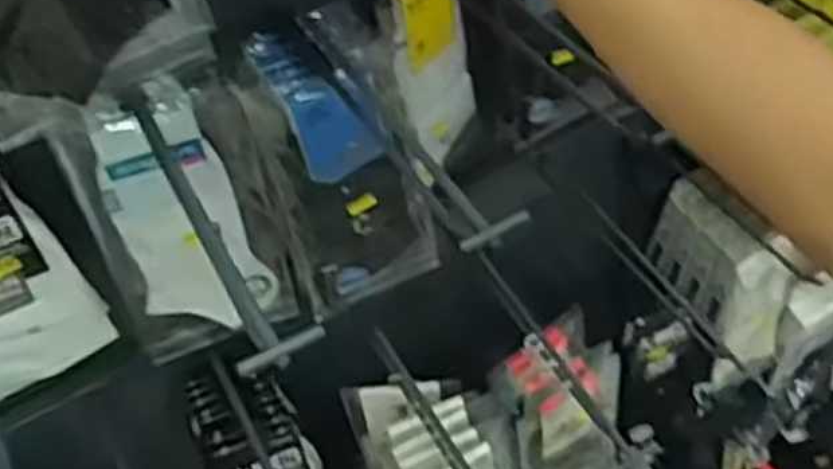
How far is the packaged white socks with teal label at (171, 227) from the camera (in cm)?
72.1
